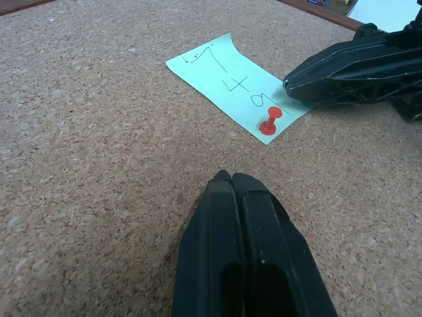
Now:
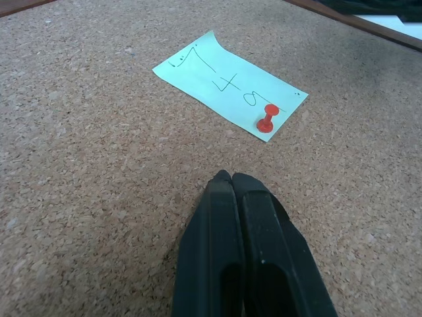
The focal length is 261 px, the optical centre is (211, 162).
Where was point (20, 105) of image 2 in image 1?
[22, 103]
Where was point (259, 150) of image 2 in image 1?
[262, 153]
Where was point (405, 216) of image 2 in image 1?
[406, 220]
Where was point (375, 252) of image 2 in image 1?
[377, 256]
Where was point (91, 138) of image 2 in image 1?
[94, 137]
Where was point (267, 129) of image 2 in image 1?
[269, 132]
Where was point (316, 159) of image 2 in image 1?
[319, 162]
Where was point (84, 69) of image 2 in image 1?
[88, 67]
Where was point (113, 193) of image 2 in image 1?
[116, 192]
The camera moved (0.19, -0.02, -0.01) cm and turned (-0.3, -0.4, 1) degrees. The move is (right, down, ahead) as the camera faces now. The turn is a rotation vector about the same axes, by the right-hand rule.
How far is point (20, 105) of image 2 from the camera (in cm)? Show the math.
In image 1: (22, 103)
Lens distortion: small
Corrected for the turn = (22, 103) rotated by (0.3, 0.4, -1) degrees = (24, 105)
Parallax in x = 24 − 20 = 4 px, too small to triangulate
Depth by eye ≈ 11.7 cm
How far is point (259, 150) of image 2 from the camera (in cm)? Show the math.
In image 1: (262, 153)
Lens distortion: small
Corrected for the turn = (262, 153) rotated by (0.3, 0.4, -1) degrees = (264, 151)
Parallax in x = 264 − 259 = 5 px, too small to triangulate
Depth by eye ≈ 12.1 cm
